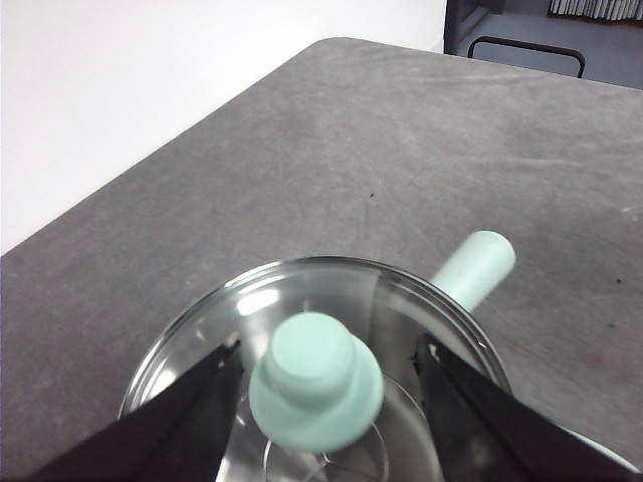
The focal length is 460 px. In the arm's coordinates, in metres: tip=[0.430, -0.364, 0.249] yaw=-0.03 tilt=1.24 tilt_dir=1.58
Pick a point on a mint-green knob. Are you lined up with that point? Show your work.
Mint-green knob: pixel (315, 382)
Where the gripper would land if it went straight down: (350, 441)
Error right in the picture ≈ -0.009 m
Error up in the picture ≈ 0.010 m
Picture right, in the arm's axes = (cos(yaw), sin(yaw)) = (cos(-0.03), sin(-0.03)) = (1.000, -0.030)
Picture up, in the arm's axes = (-sin(yaw), cos(yaw)) = (0.030, 1.000)
Move = error right × picture right + error up × picture up = -0.009 × (1.000, -0.030) + 0.010 × (0.030, 1.000) = (-0.009, 0.010) m
Target = tip + move = (0.430, -0.364) + (-0.009, 0.010) = (0.421, -0.354) m
Length of the move = √((-0.009)² + 0.010²) = 0.013 m
Lined up (within 0.02 m)? 0.013 < 0.02, so yes
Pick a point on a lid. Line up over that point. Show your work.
Lid: pixel (385, 305)
Where the gripper would land if it went straight down: (350, 441)
Error right in the picture ≈ 0.019 m
Error up in the picture ≈ 0.084 m
Picture right, in the arm's axes = (cos(yaw), sin(yaw)) = (cos(-0.03), sin(-0.03)) = (1.000, -0.030)
Picture up, in the arm's axes = (-sin(yaw), cos(yaw)) = (0.030, 1.000)
Move = error right × picture right + error up × picture up = 0.019 × (1.000, -0.030) + 0.084 × (0.030, 1.000) = (0.022, 0.083) m
Target = tip + move = (0.430, -0.364) + (0.022, 0.083) = (0.452, -0.281) m
Length of the move = √(0.022² + 0.083²) = 0.086 m
Already lined up (within 0.02 m)? 0.086 ≥ 0.02, so no
